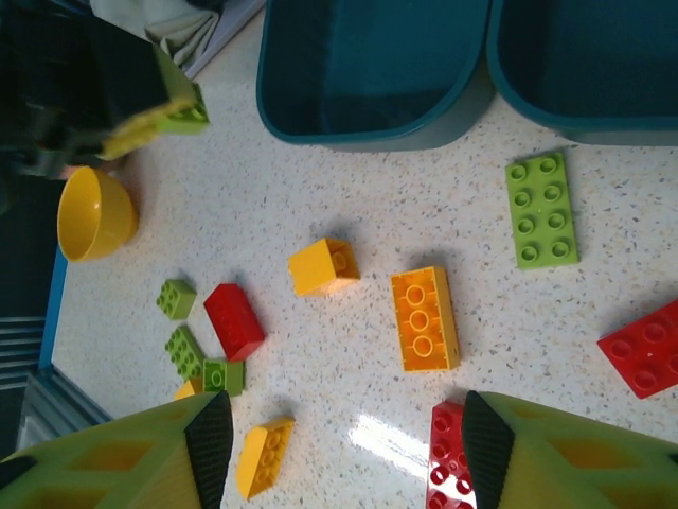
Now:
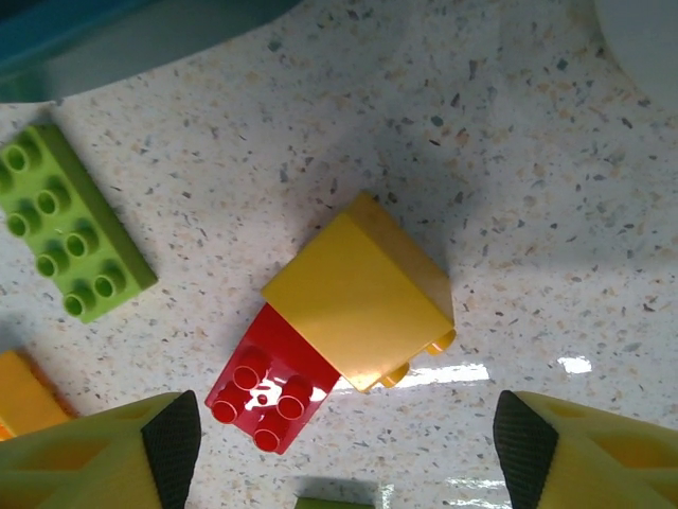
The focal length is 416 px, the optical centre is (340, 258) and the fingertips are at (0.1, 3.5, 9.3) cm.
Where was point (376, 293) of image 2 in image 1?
out of view
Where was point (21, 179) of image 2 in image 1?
[535, 176]
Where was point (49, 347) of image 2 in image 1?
[464, 276]
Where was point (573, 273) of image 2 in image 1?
out of view
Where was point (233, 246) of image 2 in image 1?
[654, 259]
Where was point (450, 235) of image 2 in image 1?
out of view
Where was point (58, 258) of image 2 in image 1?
[533, 225]
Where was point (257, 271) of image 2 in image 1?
[665, 281]
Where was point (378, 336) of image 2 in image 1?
out of view
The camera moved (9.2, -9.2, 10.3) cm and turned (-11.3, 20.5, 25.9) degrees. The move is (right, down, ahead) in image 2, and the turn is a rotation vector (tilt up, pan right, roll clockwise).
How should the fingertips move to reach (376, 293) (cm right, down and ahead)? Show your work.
Same point in image 1: out of view, so can't triangulate
Estimated depth ≈ 9.9 cm
Right of the camera = (x - centre x) × depth / focal length = (376 - 340) × 9.9 / 416 = 0.9 cm
Down from the camera = (y - centre y) × depth / focal length = (293 - 258) × 9.9 / 416 = 0.8 cm
Offset = (right, down, depth) - fingertips = (0.9, 0.8, 9.9) - (0.1, 3.5, 9.3) = (0.8, -2.7, 0.6) cm
Between the fingers? no
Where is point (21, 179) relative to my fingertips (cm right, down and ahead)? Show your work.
Same point in image 1: (535, 176)
Lens distortion: small
Corrected for the turn = (535, 176) rotated by (11.3, -20.5, -25.9) degrees = (314, 53)
Parallax in x = 314 - 21 = 293 px
Pixels from centre = 314 - 340 = -26 px
Depth = (focal length × move right - pixels from centre × move ahead) / parallax = (416 × 9.2 - (-26) × 10.3) / 293 = (3827.2 - (-267.8)) / 293 = 4095 / 293 = 14.0 cm
Right of the camera ≈ -10.9 cm
Down from the camera ≈ -2.7 cm
Offset = (right, down, depth) - fingertips = (-10.9, -2.7, 14.0) - (0.1, 3.5, 9.3) = (-11.0, -6.2, 4.7) cm
Between the fingers? no
